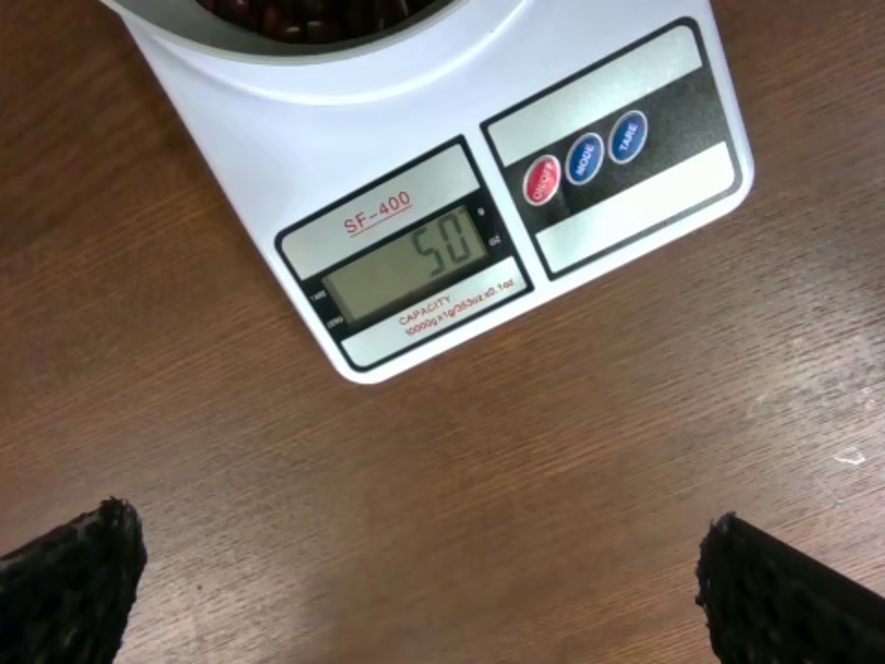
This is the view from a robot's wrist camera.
Measure how far the white scale at pixel (458,163) is from the gripper's fingertips. Round it.
12 centimetres
